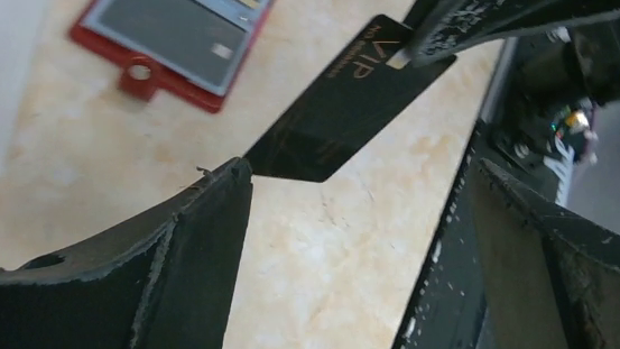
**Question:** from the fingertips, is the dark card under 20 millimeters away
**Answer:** no

